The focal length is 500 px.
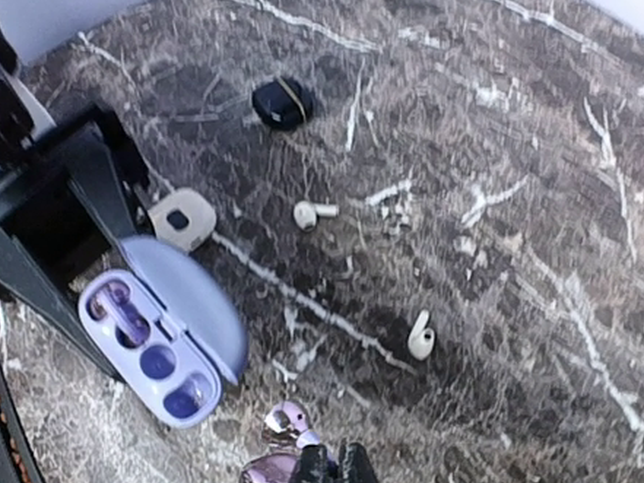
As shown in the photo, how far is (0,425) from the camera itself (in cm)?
29.2

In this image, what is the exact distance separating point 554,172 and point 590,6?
0.288 metres

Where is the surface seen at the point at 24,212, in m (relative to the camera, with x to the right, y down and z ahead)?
(-0.122, -0.010, 0.180)

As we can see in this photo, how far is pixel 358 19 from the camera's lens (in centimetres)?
48.7

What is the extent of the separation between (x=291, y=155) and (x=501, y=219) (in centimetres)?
17.1

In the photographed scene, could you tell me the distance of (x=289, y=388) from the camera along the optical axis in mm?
299

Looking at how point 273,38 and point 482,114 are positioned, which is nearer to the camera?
point 482,114

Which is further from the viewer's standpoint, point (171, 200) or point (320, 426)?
point (171, 200)

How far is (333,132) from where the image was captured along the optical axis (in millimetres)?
405

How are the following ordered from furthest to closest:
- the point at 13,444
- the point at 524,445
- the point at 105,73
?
1. the point at 105,73
2. the point at 13,444
3. the point at 524,445

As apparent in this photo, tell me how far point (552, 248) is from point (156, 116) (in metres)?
0.354

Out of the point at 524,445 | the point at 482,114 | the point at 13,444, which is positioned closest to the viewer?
the point at 524,445

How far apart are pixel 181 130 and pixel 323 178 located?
0.139m

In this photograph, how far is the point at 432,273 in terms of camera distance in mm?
333

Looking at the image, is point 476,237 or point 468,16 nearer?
point 476,237

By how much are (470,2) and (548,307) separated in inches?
14.27

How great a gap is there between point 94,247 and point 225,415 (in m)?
0.133

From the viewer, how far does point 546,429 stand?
0.270m

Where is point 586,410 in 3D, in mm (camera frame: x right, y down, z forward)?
(165, 108, 273)

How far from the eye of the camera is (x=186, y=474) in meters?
0.274

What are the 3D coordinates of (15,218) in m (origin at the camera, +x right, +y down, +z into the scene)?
(-0.125, -0.008, 0.178)

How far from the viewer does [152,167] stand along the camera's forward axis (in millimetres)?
400

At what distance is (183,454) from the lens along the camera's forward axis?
0.281 m
